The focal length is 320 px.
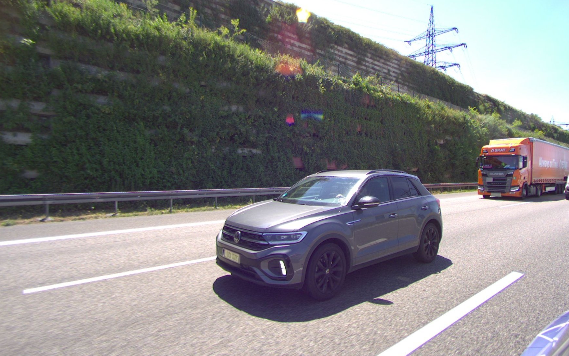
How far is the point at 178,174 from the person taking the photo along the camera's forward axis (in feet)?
51.2

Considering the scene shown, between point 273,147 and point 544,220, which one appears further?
point 273,147

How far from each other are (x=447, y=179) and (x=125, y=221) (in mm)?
31673

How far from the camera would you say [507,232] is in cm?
823

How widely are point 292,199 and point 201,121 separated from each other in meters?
12.9

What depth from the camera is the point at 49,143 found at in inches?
500

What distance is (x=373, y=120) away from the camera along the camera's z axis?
27302 millimetres

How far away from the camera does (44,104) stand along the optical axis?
13.1 metres

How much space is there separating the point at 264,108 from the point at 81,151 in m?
10.2

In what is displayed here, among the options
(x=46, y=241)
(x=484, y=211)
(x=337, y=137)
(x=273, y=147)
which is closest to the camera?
(x=46, y=241)

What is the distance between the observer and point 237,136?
18.0m

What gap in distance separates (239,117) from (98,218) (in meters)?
9.90

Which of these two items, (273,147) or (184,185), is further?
(273,147)

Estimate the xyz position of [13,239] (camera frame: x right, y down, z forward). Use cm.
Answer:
(-593, 130, 715)

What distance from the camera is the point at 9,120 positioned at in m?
12.2

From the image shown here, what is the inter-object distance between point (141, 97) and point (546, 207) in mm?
19612

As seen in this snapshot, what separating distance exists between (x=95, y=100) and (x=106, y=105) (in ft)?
1.94

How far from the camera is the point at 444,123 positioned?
35.8 m

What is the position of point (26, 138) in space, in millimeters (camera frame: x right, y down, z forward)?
(-9955, -1482, 12568)

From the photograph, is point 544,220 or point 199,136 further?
point 199,136

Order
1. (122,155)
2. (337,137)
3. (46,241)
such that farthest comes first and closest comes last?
(337,137) → (122,155) → (46,241)

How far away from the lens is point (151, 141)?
51.7 feet

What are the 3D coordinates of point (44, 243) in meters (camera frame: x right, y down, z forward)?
(-5.08, 1.33, 6.92)
